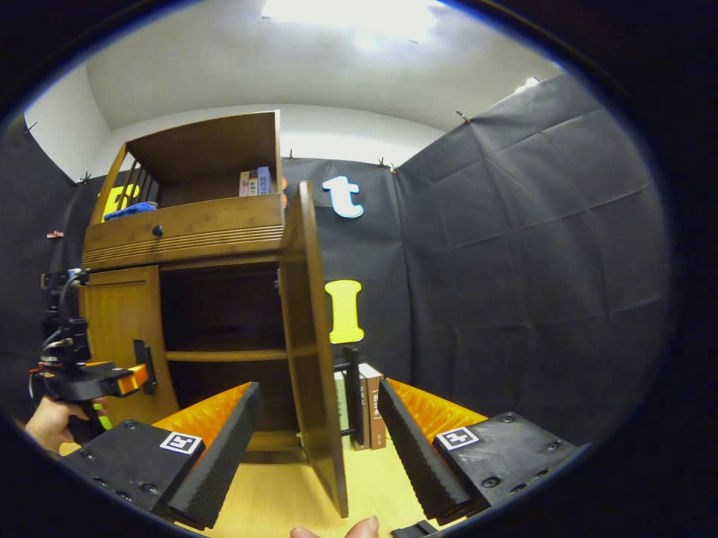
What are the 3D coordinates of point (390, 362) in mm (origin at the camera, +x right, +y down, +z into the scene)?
(167, 509, 1087)

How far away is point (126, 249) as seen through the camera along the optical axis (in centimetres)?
35.5

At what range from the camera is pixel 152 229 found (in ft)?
1.280

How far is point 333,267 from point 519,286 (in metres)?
0.805

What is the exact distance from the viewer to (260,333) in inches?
29.06

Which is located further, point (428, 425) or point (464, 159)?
point (464, 159)

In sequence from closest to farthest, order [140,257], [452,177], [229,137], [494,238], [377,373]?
1. [140,257]
2. [377,373]
3. [229,137]
4. [494,238]
5. [452,177]

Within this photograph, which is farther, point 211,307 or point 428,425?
point 211,307

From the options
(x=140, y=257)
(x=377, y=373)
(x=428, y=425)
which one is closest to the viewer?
(x=428, y=425)

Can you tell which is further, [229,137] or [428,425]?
[229,137]

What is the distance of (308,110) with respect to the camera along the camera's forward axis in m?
1.872

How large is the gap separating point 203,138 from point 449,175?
41.62 inches

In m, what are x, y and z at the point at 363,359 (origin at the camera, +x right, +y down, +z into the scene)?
(0.036, 0.481, 1.055)

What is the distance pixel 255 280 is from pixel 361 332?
0.561m

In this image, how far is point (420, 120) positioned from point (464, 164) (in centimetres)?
211.7

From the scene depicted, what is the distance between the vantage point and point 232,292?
74.4 cm

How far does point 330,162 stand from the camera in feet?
4.403

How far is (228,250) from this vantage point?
1.417ft

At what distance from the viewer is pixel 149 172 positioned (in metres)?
0.648

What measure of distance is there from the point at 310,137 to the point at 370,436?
2.175 metres

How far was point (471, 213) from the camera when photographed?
0.911 m

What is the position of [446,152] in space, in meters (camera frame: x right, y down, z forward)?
(0.462, -0.641, 1.008)

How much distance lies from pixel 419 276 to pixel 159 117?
284.7cm
